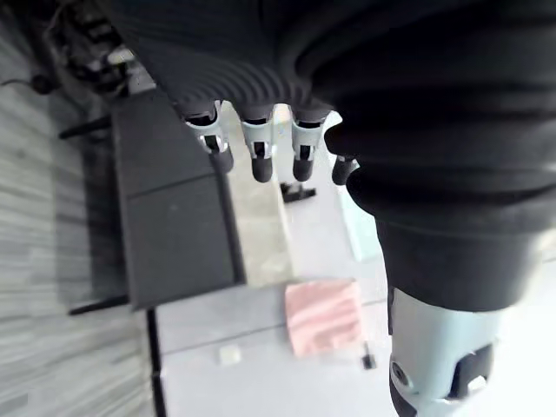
Point (x=67, y=154) and the pink cloth at (x=323, y=316): distance? Answer in a sentence. Answer: The pink cloth at (x=323, y=316) lies at a distance from point (x=67, y=154) of about 121.6 cm.
Of the two, point (x=433, y=397) and point (x=67, y=154), which is closest to the camera? Answer in a sentence. Answer: Measured from the camera, the closer of point (x=433, y=397) and point (x=67, y=154) is point (x=433, y=397).
Tell me the distance from the camera to the pink cloth at (x=323, y=316). Answer in a sentence. Answer: By my estimate, the pink cloth at (x=323, y=316) is 112.7 cm from the camera.
How far is point (x=59, y=71) from me, looking through this camera? Answer in a sentence. Answer: In this image, the depth of point (x=59, y=71) is roughly 106.4 cm.
From this vantage point, how far off is point (x=39, y=42)? Answer in a sentence. Answer: Relative to the camera, point (x=39, y=42) sits at a depth of 86.6 cm.
